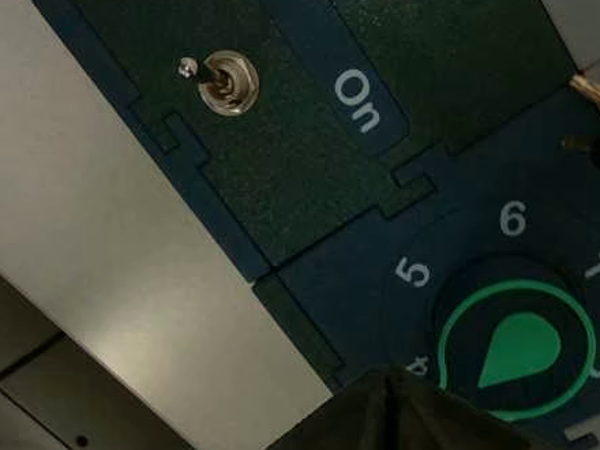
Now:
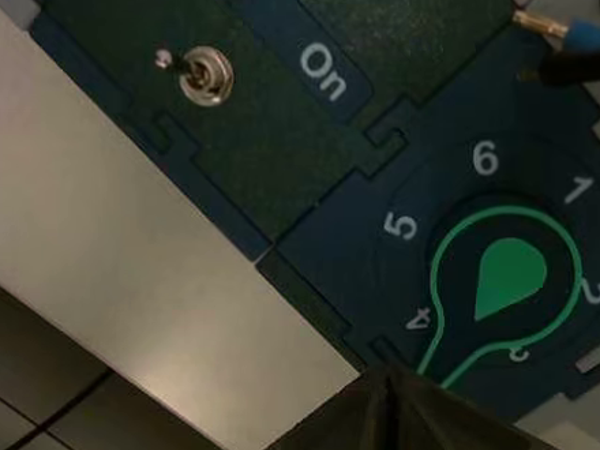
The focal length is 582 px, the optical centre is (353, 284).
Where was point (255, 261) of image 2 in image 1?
[252, 283]
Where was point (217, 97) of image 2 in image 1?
[237, 108]
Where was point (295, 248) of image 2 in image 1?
[297, 277]
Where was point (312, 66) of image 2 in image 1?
[347, 92]
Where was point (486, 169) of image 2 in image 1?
[511, 230]
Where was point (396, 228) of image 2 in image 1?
[407, 274]
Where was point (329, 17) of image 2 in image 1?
[373, 43]
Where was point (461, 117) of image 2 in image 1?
[496, 173]
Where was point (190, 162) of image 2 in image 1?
[196, 171]
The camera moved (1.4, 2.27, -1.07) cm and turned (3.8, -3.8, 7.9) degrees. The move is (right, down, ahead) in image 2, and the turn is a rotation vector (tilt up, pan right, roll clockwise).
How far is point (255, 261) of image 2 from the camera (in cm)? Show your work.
Same point in image 1: (252, 283)
Lens distortion: small
With the camera's turn undone = (252, 283) rotated by (-3.8, 3.8, -7.9) degrees = (294, 333)
Disparity in y = 333 - 261 = 72 px
Pixels from centre = 333 - 284 = 49 px
Depth = (focal length * move down - pixels from centre * move ahead) / disparity = (582 * 2.27 - 49 * (-1.07)) / 72 = (1321.14 - (-52.43)) / 72 = 1373.57 / 72 = 19.1 cm
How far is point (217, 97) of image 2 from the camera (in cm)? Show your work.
Same point in image 1: (237, 108)
Lens distortion: small
With the camera's turn undone = (237, 108) rotated by (-3.8, 3.8, -7.9) degrees = (258, 165)
Disparity in y = 165 - 97 = 68 px
Pixels from centre = 165 - 284 = -119 px
Depth = (focal length * move down - pixels from centre * move ahead) / disparity = (582 * 2.27 - (-119) * (-1.07)) / 68 = (1321.14 - 127.33) / 68 = 1193.81 / 68 = 17.6 cm
